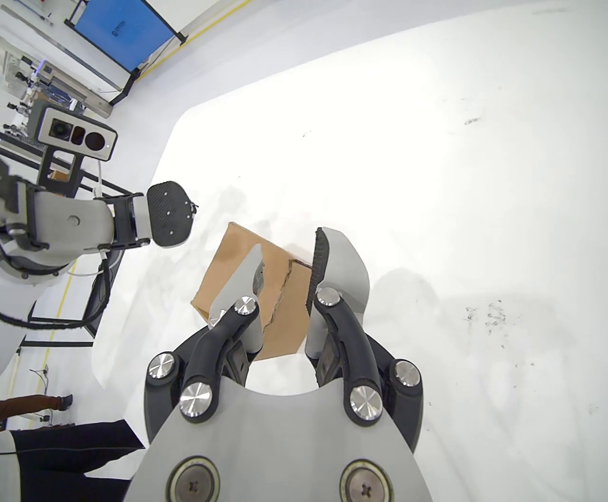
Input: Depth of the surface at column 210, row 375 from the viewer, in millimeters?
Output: 62 millimeters.
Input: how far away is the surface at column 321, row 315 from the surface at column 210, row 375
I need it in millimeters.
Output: 40 millimeters.
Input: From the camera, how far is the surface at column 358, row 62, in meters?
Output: 0.280 meters.
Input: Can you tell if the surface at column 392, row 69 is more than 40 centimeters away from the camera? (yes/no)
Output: No.
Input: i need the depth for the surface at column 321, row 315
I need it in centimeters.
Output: 8.2 centimeters.
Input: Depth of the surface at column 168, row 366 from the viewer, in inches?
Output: 2.8 inches.
